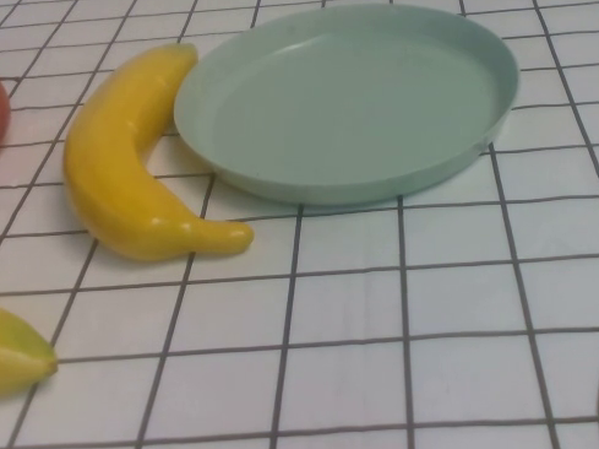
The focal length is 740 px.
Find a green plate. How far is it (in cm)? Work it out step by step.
Location: (342, 104)
Endpoints: (175, 104), (511, 104)
Size in the image = 511 - 175 = 336 px
Actual size ≈ 18.3 cm
Distance from the camera = focal length · actual size / size in the image = 740 · 18.3 / 336 = 40.3 cm
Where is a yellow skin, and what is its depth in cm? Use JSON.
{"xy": [128, 209], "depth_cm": 33.3}
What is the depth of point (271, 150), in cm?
40.1
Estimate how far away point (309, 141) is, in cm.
40.4
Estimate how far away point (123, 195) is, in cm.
33.7
